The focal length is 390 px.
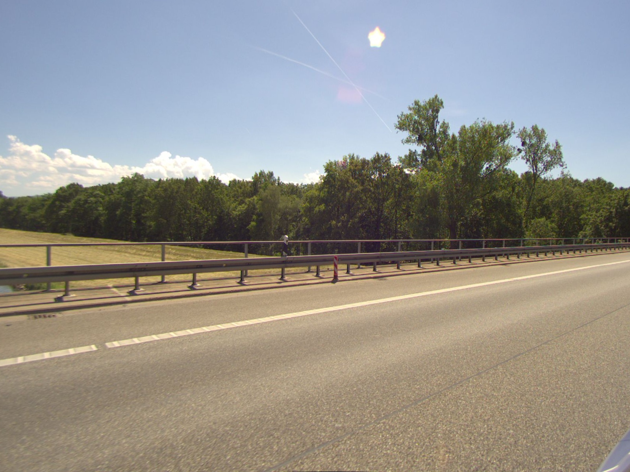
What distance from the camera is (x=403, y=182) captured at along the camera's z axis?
78.6 metres

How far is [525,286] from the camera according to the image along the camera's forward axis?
1057cm

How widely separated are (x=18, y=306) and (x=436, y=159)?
67.1 m

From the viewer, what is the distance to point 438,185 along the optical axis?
6394 centimetres

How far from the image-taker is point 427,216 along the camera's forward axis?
78792 mm

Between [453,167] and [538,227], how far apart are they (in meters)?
17.4

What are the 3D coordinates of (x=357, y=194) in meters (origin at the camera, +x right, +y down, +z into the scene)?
(8.35, -7.73, 75.63)

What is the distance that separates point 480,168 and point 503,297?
2485 inches

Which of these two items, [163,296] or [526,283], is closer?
[163,296]

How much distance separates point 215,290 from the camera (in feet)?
30.5

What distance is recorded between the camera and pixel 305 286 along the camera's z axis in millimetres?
10515

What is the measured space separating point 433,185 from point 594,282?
2093 inches

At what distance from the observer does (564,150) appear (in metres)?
76.3

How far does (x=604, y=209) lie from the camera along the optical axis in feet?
223

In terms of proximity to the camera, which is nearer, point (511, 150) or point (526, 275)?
point (526, 275)

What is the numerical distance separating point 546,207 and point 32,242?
3214 inches

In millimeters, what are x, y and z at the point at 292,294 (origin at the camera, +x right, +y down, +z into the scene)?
(-513, 1325, 9259)

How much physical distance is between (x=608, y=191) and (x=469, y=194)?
35557 millimetres

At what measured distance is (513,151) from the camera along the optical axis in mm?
68954

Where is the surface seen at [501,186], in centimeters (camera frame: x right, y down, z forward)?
(3210, -814, 6566)

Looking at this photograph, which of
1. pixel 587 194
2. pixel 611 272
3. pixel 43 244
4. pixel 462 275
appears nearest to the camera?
pixel 43 244

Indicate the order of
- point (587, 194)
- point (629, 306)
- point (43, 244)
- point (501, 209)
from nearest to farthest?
point (629, 306)
point (43, 244)
point (501, 209)
point (587, 194)

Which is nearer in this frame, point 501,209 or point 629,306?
point 629,306
